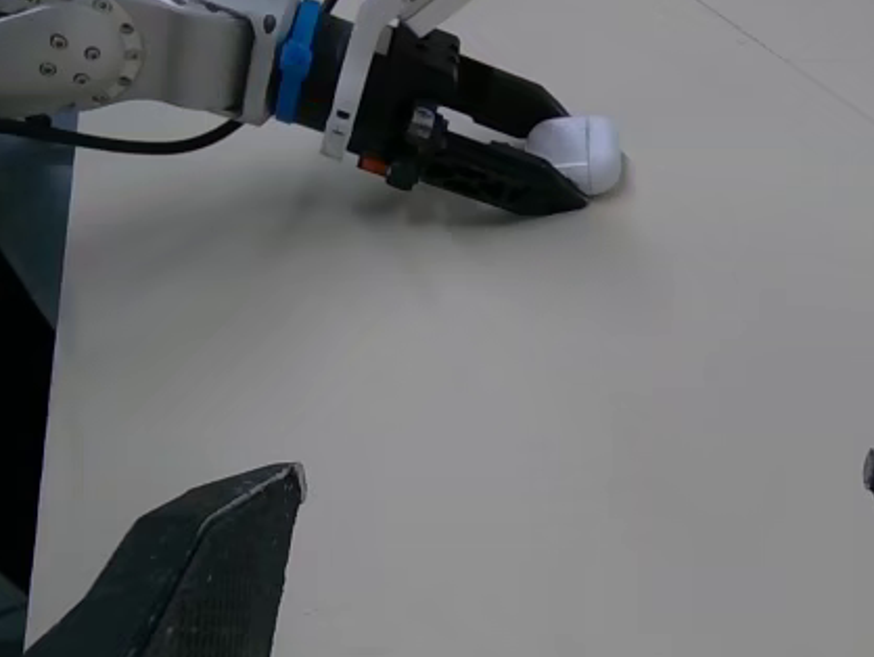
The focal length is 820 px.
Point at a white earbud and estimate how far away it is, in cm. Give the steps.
Position in the image: (582, 147)
Edge pixels: (549, 121), (620, 172)
Size in pixels = sqrt((620 - 549)^2 + (172 - 121)^2) = 87 px
Real size: about 4.2 cm
Depth = focal length * real size / size in pixels = 820 * 4.2 / 87 = 39.6 cm
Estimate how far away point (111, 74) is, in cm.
31.8
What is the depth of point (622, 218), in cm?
38.5
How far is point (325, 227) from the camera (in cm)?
40.1
